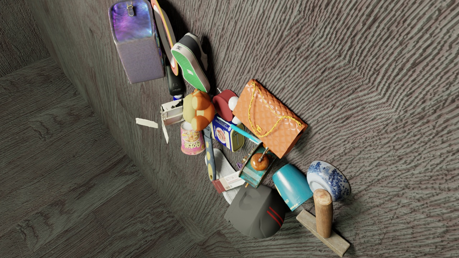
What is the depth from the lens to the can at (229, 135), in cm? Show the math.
Opposite edges: (211, 121), (241, 147)
True span across the line of sight ~ 12.2 cm
Span in the image = sqrt((241 - 211)**2 + (147 - 121)**2) = 40 px
Focal length ~ 330 px
Distance from the camera = focal length * true span / span in the image = 330 * 12.2 / 40 = 100.6 cm
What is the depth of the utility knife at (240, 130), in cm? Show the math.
Opposite edges: (217, 117), (260, 143)
True span across the line of sight ~ 14.4 cm
Span in the image = sqrt((260 - 217)**2 + (143 - 117)**2) = 50 px
Distance from the camera = focal length * true span / span in the image = 330 * 14.4 / 50 = 95.0 cm
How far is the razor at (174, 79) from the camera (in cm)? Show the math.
Opposite edges: (167, 58), (174, 96)
True span across the line of sight ~ 13.1 cm
Span in the image = sqrt((174 - 167)**2 + (96 - 58)**2) = 39 px
Distance from the camera = focal length * true span / span in the image = 330 * 13.1 / 39 = 110.8 cm
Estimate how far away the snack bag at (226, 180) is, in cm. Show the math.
Opposite edges: (216, 189), (243, 179)
True span across the line of sight ~ 10.0 cm
Span in the image = sqrt((243 - 216)**2 + (189 - 179)**2) = 29 px
Distance from the camera = focal length * true span / span in the image = 330 * 10.0 / 29 = 113.8 cm
